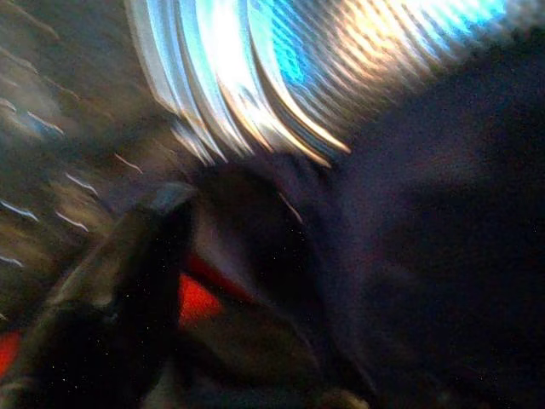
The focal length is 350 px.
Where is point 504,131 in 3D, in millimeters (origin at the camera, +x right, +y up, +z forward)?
(43, 13, 63)

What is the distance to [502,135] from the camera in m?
0.06

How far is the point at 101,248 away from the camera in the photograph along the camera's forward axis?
2.38 inches

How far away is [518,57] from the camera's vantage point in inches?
2.20

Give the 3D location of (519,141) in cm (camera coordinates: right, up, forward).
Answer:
(4.5, 1.1, 6.3)

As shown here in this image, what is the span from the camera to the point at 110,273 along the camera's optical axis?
0.206 ft

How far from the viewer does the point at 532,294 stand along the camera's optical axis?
62mm

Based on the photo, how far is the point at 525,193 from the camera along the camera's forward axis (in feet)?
0.20

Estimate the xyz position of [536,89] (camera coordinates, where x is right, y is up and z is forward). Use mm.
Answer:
(43, 18, 56)

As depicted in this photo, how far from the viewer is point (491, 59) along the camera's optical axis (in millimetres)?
58

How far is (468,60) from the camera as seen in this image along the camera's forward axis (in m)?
0.06

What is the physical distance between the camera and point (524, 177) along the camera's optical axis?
6.3 centimetres
